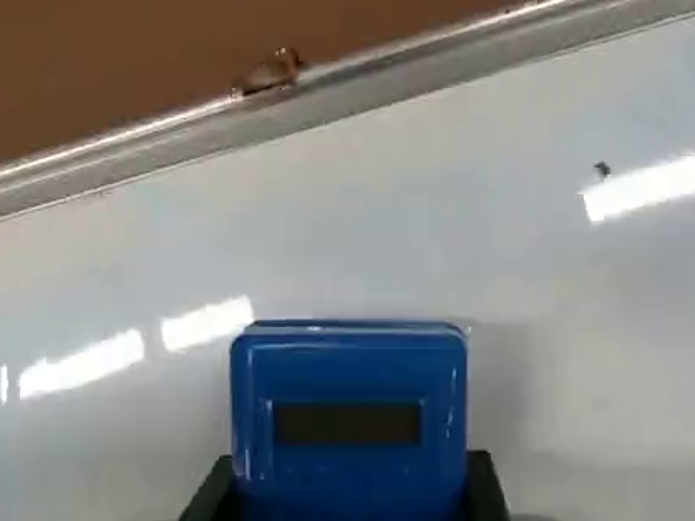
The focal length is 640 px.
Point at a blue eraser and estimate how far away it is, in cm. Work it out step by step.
Pixel: (349, 420)
Edge pixels: (238, 482), (461, 482)
Size in pixels = 461 - 238 = 223 px
True size ≈ 4.6 cm
Depth = focal length × true size / size in pixels = 640 × 4.6 / 223 = 13.2 cm
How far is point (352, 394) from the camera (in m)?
0.131
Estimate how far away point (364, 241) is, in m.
0.175
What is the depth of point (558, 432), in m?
0.162
